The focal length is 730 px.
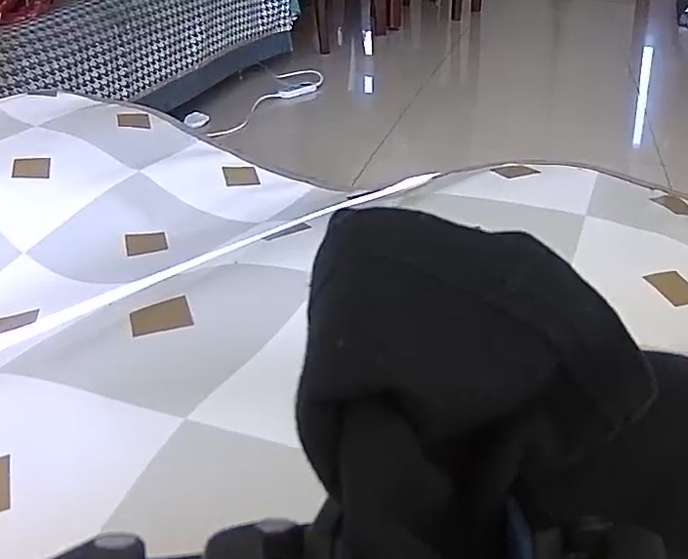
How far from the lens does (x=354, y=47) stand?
2.45 meters

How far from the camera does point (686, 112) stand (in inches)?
75.25

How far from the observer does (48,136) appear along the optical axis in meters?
0.83

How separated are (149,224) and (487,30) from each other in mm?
2356

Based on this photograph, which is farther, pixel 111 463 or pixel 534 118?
pixel 534 118

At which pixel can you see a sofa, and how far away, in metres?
(141, 13), 1.470 metres

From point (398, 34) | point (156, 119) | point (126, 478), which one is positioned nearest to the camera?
point (126, 478)

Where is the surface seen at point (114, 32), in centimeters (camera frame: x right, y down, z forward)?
(-47.5, -50.3, 137.7)

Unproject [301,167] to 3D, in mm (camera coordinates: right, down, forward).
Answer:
(-89, -228, 1472)

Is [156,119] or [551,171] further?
[156,119]

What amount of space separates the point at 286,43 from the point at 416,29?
2.446 feet

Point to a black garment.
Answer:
(463, 354)

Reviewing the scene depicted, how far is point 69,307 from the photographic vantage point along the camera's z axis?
1.955 feet

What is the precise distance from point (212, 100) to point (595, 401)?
184.1 cm

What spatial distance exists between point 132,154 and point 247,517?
0.62 m

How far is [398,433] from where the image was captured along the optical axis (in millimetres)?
128

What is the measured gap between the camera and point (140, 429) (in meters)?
0.39

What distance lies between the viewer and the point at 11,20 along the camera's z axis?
1195 mm

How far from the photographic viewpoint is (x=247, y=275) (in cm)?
55.5
